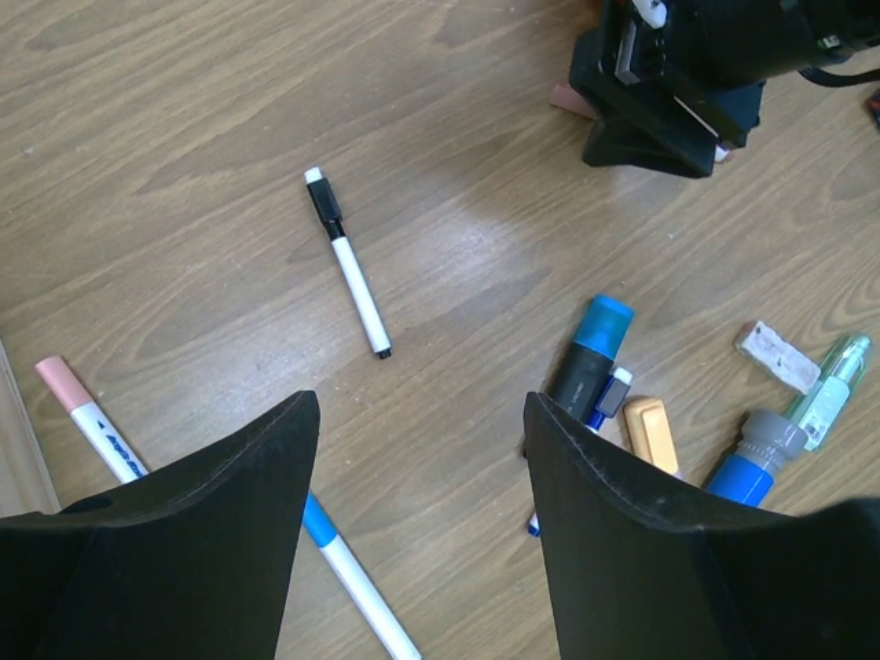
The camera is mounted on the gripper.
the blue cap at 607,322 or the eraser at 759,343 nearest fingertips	The blue cap
